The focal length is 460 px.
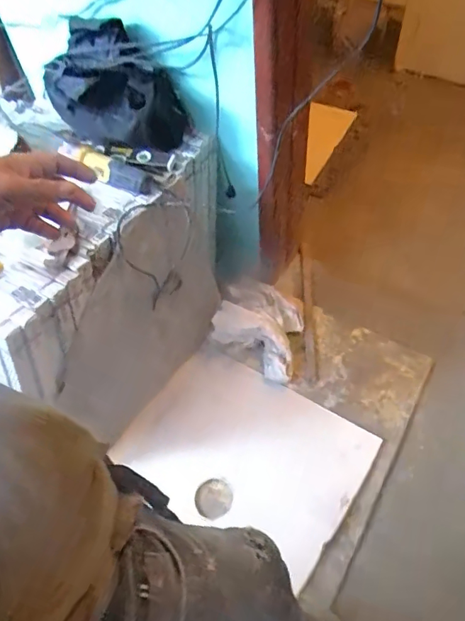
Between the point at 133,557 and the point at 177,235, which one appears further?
the point at 177,235

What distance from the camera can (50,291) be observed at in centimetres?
101.5

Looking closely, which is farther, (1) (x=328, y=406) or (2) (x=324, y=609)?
(1) (x=328, y=406)

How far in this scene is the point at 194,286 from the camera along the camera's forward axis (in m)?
1.254

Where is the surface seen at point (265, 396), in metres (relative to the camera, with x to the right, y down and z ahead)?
(0.102, 0.263, 1.415)

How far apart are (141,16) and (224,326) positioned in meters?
0.843

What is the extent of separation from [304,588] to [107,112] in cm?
128.3

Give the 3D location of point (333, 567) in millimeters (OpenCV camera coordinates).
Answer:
(255, 652, 1179)

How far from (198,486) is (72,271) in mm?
707

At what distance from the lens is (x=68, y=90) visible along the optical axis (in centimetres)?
111.0

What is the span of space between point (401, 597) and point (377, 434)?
1.339ft

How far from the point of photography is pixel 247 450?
1363 mm

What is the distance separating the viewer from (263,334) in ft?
4.661

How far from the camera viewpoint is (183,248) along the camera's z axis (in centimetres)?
115.9

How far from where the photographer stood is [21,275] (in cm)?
102.5

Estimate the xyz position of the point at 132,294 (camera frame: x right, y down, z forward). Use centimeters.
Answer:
(-25.8, -4.3, 119.5)

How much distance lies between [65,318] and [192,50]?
26.04 inches

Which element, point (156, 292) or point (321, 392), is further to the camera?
point (321, 392)

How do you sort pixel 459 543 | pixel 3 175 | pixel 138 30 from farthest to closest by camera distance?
pixel 459 543 → pixel 138 30 → pixel 3 175

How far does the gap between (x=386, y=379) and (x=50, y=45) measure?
4.439ft

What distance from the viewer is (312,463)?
4.313ft

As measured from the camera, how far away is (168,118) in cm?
116.7

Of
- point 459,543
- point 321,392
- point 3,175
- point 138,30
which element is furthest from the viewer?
point 321,392
